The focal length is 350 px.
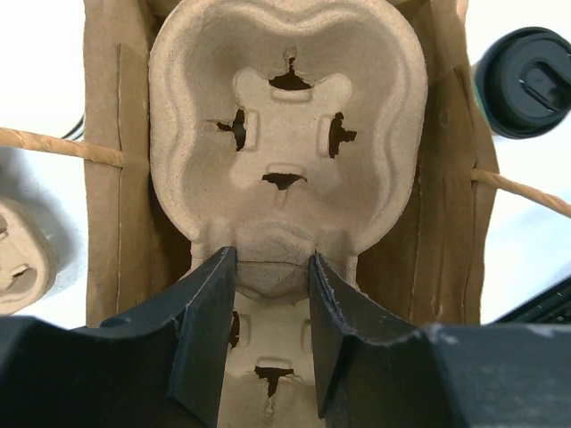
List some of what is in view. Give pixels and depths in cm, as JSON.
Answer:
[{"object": "bag", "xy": [107, 178], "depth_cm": 12.6}, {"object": "moulded pulp cup carrier", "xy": [285, 125], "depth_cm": 16.5}]

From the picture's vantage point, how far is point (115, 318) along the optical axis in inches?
3.01

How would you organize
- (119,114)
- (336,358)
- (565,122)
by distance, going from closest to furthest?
(336,358)
(119,114)
(565,122)

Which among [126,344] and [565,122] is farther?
[565,122]

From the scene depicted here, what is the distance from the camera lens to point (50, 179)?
0.356 m

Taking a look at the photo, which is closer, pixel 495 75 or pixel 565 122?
pixel 495 75

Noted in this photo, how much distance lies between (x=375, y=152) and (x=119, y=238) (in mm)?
105

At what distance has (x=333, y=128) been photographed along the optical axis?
6.45 inches

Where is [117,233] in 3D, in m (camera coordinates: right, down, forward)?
(-0.062, 0.006, 0.130)

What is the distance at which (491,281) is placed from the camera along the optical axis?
0.401 metres

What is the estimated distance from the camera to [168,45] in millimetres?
135

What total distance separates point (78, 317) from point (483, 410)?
427 millimetres

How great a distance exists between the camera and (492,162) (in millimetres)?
135

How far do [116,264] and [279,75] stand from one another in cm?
10.6

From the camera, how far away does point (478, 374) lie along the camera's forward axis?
3.0 centimetres

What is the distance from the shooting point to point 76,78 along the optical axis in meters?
0.348

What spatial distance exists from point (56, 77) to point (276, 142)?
0.306 metres

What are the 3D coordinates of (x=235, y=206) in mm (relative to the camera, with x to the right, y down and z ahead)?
(-22, -5, 157)
